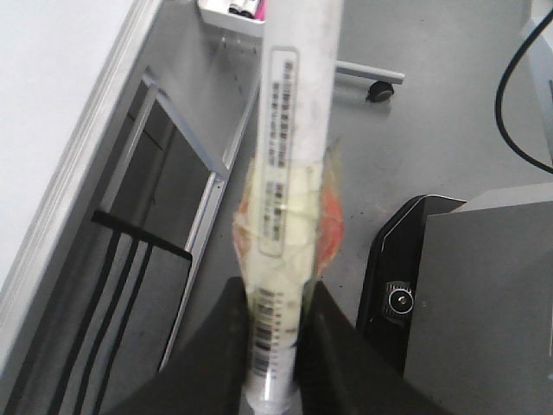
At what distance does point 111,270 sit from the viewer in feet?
1.368

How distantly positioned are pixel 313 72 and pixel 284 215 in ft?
0.093

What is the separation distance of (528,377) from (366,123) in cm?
77.2

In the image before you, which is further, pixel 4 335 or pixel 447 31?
pixel 447 31

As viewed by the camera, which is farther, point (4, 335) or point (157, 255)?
point (157, 255)

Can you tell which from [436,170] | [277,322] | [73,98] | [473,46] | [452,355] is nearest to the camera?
[277,322]

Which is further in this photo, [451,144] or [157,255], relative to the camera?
[451,144]

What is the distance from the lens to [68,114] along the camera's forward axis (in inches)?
11.16

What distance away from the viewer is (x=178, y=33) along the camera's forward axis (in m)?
0.446

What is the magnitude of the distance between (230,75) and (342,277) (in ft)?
1.958

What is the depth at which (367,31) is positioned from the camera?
1.221 m

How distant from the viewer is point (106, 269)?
0.409 metres

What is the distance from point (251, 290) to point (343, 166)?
1047 mm

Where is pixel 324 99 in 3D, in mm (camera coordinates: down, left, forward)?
(-17, -9, 81)

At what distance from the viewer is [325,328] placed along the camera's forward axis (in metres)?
0.087

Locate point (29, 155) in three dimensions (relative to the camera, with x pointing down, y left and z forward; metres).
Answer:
(-0.022, 0.154, 0.268)

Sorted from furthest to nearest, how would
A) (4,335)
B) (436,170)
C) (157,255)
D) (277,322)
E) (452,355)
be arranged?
(436,170)
(452,355)
(157,255)
(4,335)
(277,322)

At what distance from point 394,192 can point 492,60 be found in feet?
1.525

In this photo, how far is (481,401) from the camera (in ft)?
1.813

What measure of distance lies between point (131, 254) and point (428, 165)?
33.68 inches

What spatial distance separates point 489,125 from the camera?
1.114 metres

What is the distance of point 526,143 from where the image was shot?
42.87 inches

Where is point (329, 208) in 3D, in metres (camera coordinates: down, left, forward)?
(0.004, -0.012, 0.093)
